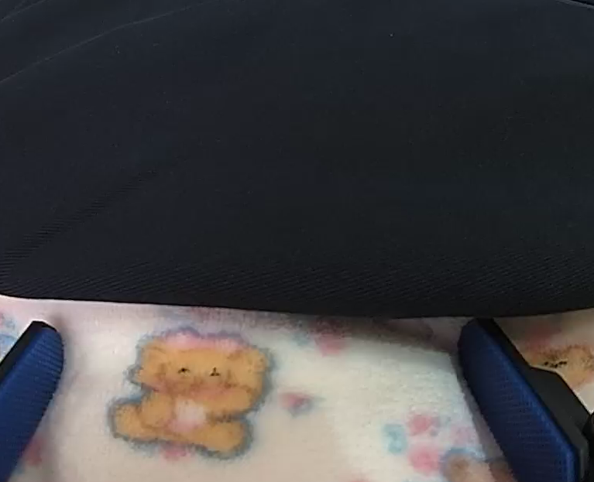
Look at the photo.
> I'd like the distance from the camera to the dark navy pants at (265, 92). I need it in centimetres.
13.0
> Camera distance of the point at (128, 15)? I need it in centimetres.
15.9
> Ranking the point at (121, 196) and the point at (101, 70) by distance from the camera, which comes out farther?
point at (101, 70)
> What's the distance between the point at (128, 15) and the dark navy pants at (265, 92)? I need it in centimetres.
7.7
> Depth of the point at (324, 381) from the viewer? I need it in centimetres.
8.7
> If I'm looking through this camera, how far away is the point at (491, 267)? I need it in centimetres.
9.8
